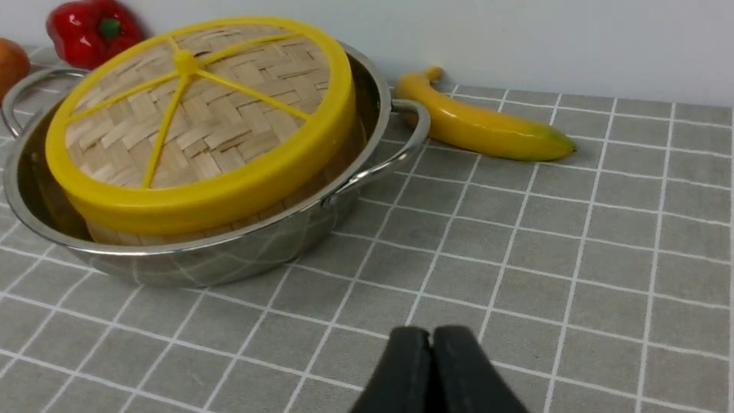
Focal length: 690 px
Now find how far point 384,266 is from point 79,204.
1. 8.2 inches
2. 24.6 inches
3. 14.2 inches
1. 8.2 inches
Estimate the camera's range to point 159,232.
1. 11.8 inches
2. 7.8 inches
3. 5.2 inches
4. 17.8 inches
4. 17.8 inches
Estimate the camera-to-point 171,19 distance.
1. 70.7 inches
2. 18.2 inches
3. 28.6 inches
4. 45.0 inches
3. 28.6 inches
